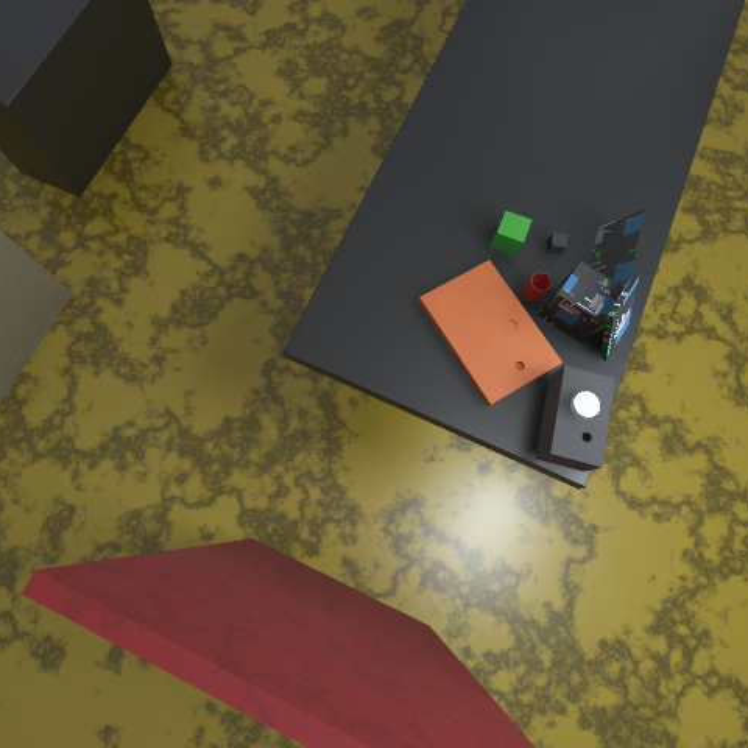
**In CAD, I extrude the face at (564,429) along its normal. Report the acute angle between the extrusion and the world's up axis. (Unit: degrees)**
0

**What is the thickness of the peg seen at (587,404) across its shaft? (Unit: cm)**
4

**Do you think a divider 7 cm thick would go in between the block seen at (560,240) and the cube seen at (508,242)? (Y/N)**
N

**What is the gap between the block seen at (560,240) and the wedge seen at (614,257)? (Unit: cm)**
5

